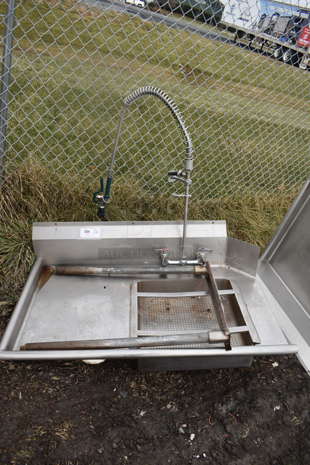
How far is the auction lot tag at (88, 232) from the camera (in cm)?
210.5
